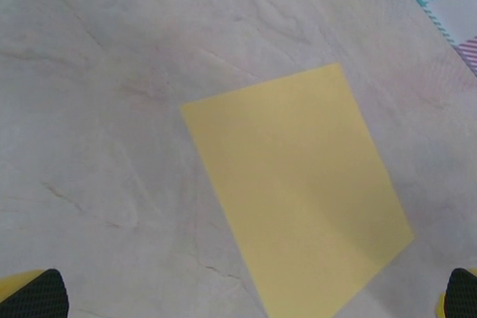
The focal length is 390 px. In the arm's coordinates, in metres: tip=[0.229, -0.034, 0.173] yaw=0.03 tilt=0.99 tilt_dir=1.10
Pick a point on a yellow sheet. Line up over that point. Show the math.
Yellow sheet: pixel (301, 183)
Where the gripper would land: (81, 290)
Gap right in the image ≈ 0.164 m
Gap up in the image ≈ 0.085 m
Image right, in the arm's axes = (cos(yaw), sin(yaw)) = (cos(0.03), sin(0.03)) = (1.000, 0.030)
Image up, in the arm's axes = (-sin(yaw), cos(yaw)) = (-0.030, 1.000)
Move = gap right · image right + gap up · image up = 0.164 · (1.000, 0.030) + 0.085 · (-0.030, 1.000) = (0.161, 0.090) m
Goal = tip + move = (0.229, -0.034) + (0.161, 0.090) = (0.390, 0.056) m
Length of the move = √(0.161² + 0.090²) = 0.184 m
Lined up before moving (within 0.02 m)? 0.184 ≥ 0.02, so no
